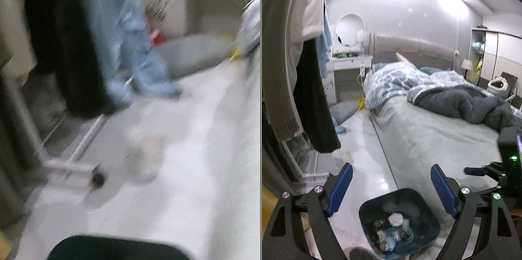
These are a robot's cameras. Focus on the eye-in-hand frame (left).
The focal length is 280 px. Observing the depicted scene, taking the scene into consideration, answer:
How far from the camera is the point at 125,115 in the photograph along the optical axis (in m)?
1.119

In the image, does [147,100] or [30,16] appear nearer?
[30,16]

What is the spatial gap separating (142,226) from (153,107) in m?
0.552

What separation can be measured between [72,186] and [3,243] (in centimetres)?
28.9

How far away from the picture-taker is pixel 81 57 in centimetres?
51.5

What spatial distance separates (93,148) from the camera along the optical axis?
0.991 meters

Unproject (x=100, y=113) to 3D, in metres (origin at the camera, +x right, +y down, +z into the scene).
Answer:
(-0.063, -0.035, 0.578)

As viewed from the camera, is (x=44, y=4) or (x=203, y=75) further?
(x=203, y=75)

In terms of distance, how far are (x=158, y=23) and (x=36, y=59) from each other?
118.3cm

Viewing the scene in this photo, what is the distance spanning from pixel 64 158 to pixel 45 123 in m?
0.173

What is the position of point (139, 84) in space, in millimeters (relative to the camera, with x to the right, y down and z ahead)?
(36, -204, 1229)

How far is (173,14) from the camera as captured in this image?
4.944 ft

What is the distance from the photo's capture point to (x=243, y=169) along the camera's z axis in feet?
0.948

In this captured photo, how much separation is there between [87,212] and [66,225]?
0.248ft

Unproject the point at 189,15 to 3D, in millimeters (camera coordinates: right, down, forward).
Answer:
(308, -687, 1518)

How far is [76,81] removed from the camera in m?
0.539

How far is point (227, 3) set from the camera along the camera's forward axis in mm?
1556

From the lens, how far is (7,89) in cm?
69.9

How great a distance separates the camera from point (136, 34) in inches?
46.46

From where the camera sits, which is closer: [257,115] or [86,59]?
[257,115]

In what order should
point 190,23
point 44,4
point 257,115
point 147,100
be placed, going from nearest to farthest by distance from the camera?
point 257,115 < point 44,4 < point 147,100 < point 190,23

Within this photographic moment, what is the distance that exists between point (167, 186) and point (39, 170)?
42.9cm

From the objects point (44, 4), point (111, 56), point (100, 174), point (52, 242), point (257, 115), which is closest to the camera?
point (257, 115)
